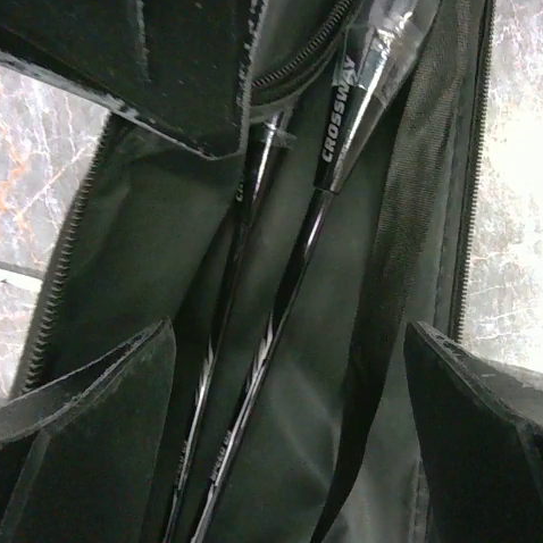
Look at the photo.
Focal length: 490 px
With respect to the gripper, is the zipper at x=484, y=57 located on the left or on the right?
Right.
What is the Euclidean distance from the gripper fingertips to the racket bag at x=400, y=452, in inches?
3.7 in.
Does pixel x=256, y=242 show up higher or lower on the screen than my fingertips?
Higher.
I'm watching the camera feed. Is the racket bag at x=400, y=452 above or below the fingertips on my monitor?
Below.
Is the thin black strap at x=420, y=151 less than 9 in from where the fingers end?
Yes.
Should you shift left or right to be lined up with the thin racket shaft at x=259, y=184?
Left.
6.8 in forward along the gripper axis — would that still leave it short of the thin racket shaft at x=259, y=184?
No.
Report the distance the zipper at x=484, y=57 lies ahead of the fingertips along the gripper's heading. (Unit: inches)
4.2 in.
